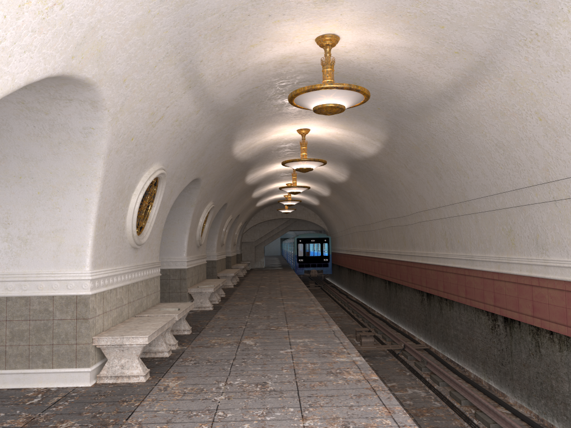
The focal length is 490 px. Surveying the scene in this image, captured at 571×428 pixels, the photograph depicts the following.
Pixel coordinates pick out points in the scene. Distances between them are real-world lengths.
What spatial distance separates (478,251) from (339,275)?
62.8ft

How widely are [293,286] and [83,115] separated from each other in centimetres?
1328

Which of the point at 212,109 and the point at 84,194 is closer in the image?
the point at 84,194

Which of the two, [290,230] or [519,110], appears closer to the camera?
[519,110]

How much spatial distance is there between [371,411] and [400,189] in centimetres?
825

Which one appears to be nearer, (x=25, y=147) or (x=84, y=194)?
(x=25, y=147)

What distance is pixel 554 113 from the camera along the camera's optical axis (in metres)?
5.34

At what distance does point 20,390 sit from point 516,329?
22.1ft

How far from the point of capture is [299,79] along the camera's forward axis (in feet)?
24.8

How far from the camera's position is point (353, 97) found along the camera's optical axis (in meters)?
5.85

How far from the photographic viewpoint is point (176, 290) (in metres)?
11.3

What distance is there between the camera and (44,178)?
5227 mm

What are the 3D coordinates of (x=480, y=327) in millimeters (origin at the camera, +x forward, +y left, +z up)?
(8845, -3496, -2040)

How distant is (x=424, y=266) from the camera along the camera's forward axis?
11.8m

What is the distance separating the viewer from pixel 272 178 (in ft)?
59.5

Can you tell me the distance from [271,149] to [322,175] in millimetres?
4933

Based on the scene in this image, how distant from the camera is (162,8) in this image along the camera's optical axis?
13.5 feet

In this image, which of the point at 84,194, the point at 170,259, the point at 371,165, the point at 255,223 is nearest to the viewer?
the point at 84,194

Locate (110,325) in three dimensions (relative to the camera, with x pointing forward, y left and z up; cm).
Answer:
(603, 213, -136)

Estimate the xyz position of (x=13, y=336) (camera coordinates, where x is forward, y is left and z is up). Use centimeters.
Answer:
(532, 293, -132)

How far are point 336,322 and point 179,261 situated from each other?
696 cm

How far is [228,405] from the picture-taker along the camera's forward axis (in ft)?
15.0

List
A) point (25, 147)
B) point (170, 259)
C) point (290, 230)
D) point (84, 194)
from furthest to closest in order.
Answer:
point (290, 230) → point (170, 259) → point (84, 194) → point (25, 147)
